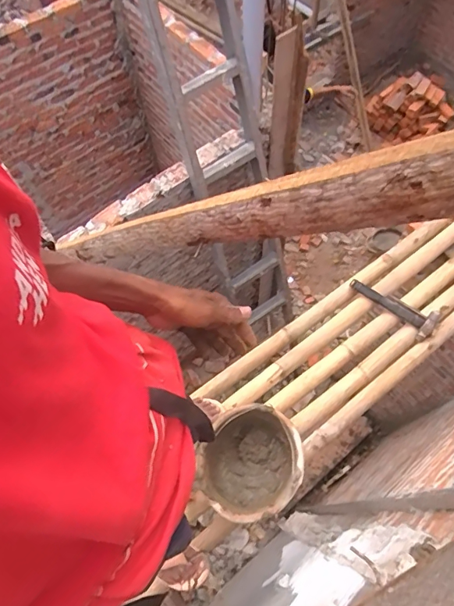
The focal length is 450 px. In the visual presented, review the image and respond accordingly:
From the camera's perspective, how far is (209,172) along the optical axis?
187.7cm

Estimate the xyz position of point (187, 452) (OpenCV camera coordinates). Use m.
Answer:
(-0.045, 0.170, 0.508)

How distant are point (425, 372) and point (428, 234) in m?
0.928

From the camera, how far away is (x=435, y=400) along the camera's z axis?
2342 mm

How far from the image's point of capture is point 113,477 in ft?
1.248

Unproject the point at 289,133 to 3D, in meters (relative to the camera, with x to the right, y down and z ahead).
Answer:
(0.284, -0.764, 2.022)

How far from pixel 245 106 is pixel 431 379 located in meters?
1.580

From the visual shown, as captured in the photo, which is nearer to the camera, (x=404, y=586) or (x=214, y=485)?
(x=404, y=586)

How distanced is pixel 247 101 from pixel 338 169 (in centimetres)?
158.2

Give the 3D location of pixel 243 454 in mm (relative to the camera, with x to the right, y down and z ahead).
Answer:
(48, 433, 1282)

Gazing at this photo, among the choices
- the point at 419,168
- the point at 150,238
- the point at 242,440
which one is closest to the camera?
the point at 419,168

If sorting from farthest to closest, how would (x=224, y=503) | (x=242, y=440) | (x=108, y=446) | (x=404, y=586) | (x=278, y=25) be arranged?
(x=278, y=25) > (x=242, y=440) > (x=224, y=503) > (x=404, y=586) > (x=108, y=446)

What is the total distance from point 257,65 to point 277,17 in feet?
0.597

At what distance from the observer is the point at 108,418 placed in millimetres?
400

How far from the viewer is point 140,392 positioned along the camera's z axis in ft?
1.490

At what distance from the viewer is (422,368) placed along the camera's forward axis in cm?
227.2

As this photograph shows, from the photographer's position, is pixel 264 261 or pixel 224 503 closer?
pixel 224 503

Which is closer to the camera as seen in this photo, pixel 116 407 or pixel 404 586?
pixel 116 407

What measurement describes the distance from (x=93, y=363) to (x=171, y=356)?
0.510 ft

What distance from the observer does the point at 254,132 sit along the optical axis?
1.895 meters

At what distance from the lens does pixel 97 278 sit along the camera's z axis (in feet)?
1.727

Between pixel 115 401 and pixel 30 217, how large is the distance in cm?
18.4

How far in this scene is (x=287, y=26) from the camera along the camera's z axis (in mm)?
1714
